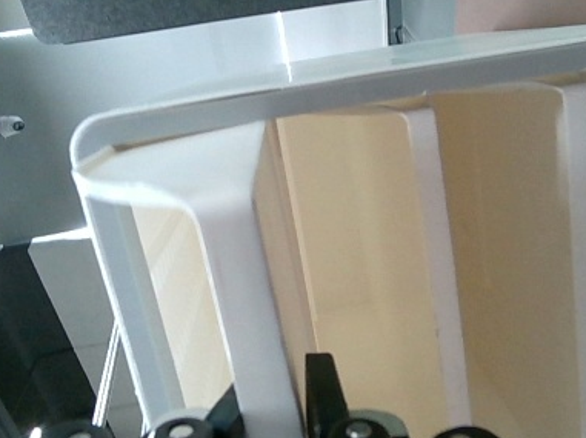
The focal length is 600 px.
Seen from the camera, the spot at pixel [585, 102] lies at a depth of 23.8 cm.
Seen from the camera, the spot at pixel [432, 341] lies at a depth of 31.0 cm.
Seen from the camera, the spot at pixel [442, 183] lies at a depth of 24.3 cm.
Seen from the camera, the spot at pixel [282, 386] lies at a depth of 13.9 cm.
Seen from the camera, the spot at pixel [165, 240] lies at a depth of 27.4 cm.
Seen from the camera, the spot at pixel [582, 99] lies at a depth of 23.7 cm.
